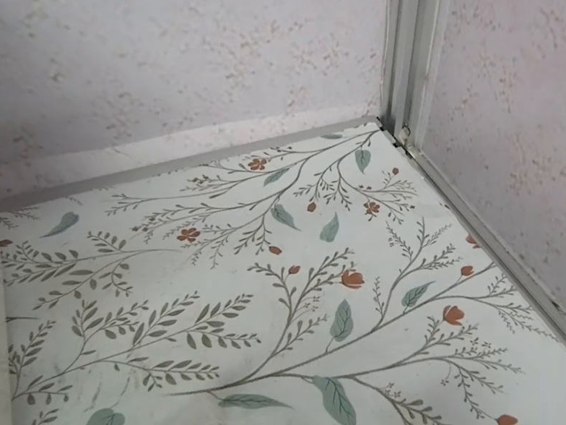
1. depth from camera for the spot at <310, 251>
Its depth is about 36.3 cm.
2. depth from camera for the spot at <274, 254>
Its depth is about 36.4 cm.
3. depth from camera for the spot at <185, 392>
Its depth is about 29.1 cm.
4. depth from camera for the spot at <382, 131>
Its depth is about 50.8 cm.
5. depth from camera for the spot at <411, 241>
Its depth is about 36.5 cm.
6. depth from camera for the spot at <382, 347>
Its depth is about 30.0 cm.
